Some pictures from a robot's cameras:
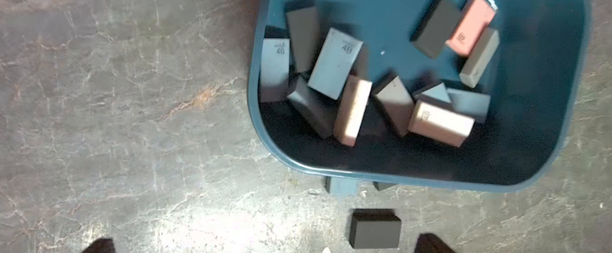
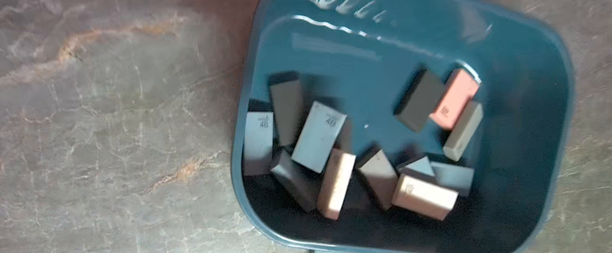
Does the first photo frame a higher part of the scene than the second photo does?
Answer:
no
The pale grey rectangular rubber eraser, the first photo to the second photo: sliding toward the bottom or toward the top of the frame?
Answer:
toward the bottom
